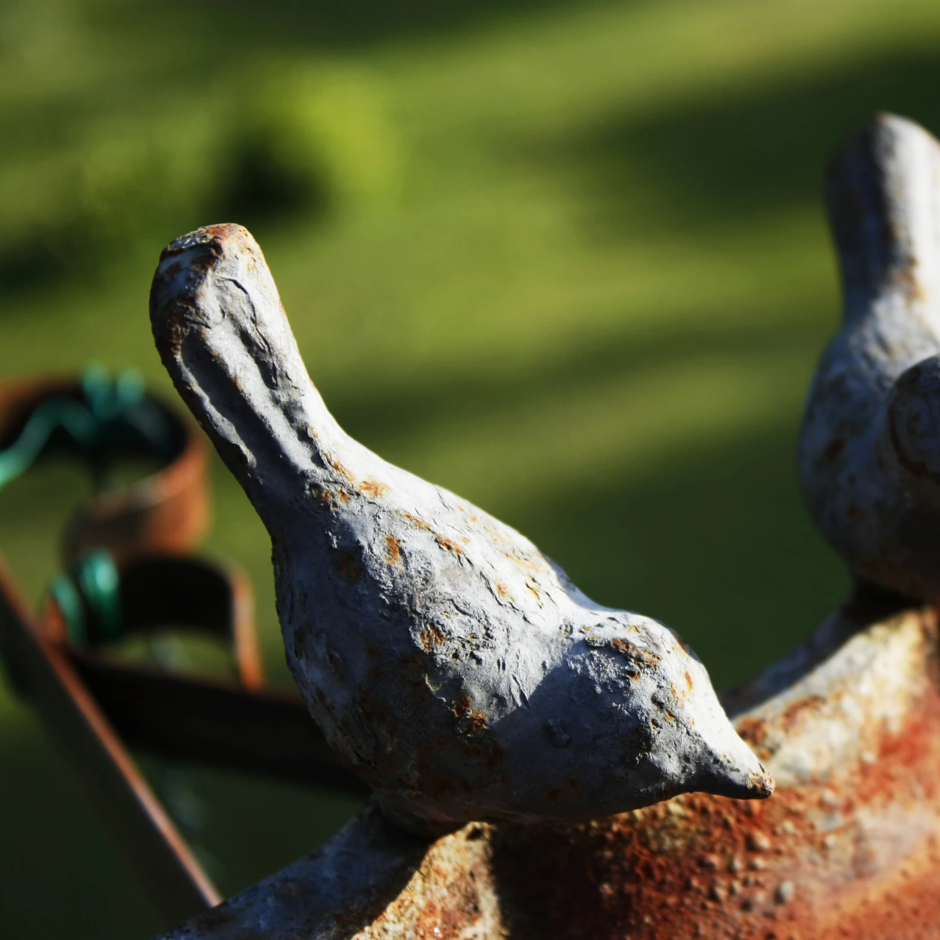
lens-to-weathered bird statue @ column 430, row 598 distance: 11.1 in
